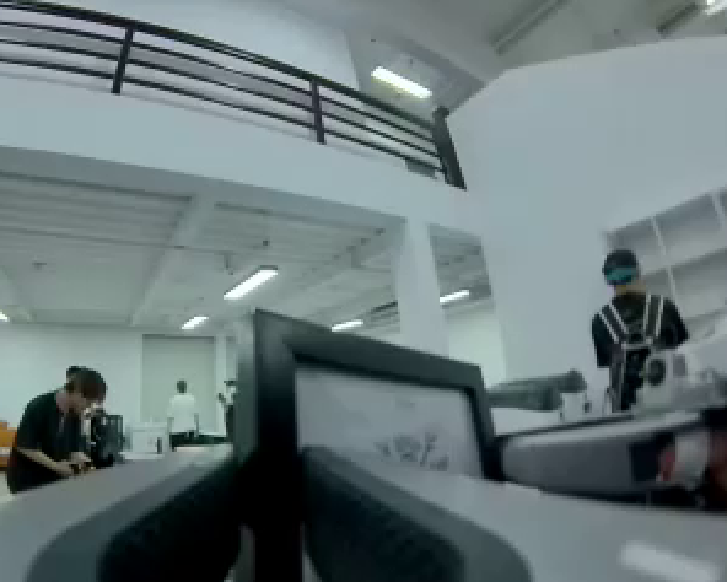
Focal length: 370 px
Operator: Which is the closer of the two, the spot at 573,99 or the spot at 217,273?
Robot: the spot at 573,99
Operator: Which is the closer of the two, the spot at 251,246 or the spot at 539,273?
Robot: the spot at 539,273
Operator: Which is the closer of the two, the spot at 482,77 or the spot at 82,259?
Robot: the spot at 82,259
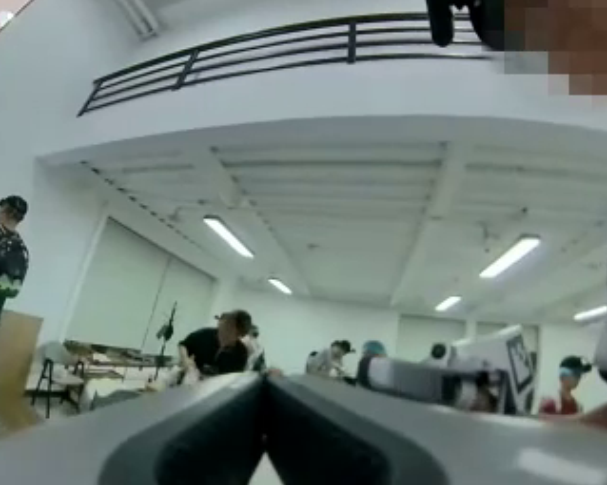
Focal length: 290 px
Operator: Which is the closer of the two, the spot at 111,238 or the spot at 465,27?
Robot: the spot at 465,27
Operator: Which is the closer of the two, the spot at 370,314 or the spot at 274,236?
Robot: the spot at 274,236
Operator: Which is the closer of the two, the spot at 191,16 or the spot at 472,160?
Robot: the spot at 472,160
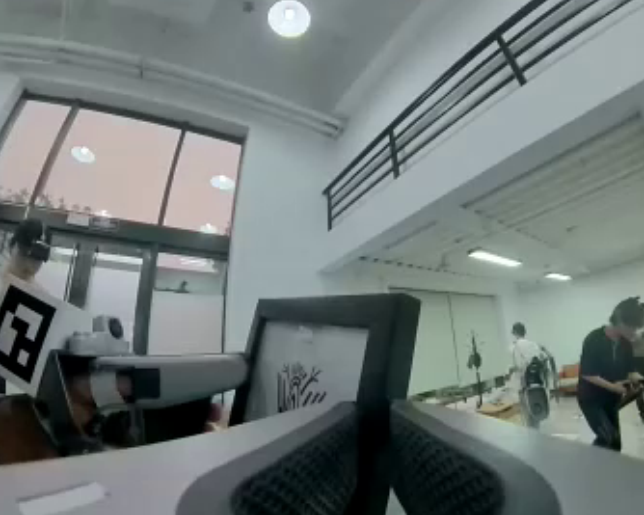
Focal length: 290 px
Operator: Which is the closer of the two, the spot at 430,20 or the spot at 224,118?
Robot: the spot at 430,20
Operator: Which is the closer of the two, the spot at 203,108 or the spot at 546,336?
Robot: the spot at 203,108
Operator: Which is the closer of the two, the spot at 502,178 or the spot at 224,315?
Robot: the spot at 502,178
